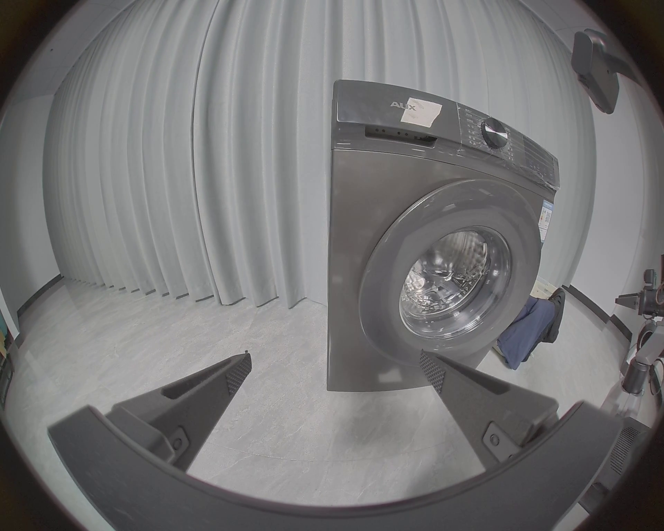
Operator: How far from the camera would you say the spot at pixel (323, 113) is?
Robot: 23.5 inches
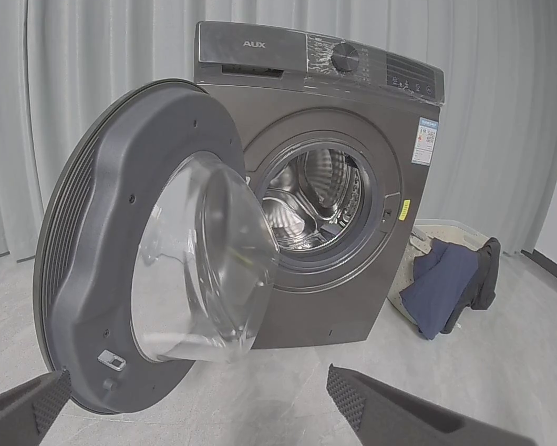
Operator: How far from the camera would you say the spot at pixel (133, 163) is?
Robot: 7.7 inches
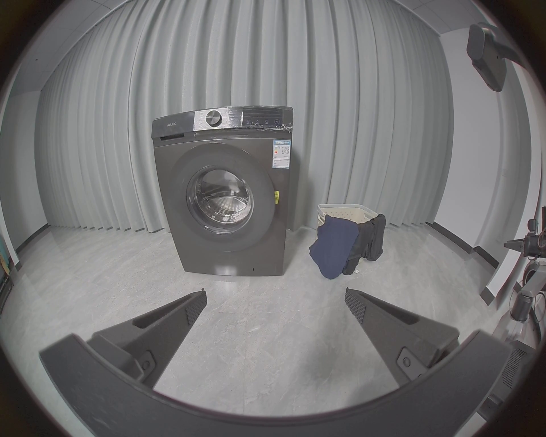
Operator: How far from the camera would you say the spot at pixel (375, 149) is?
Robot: 42.7 inches
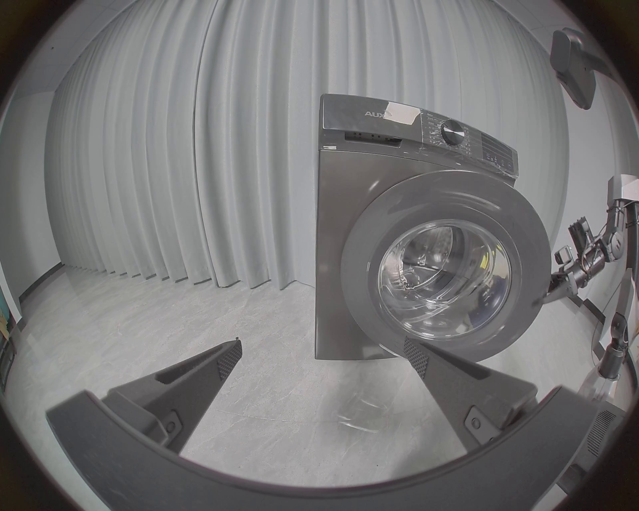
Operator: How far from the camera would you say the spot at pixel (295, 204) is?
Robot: 35.0 inches
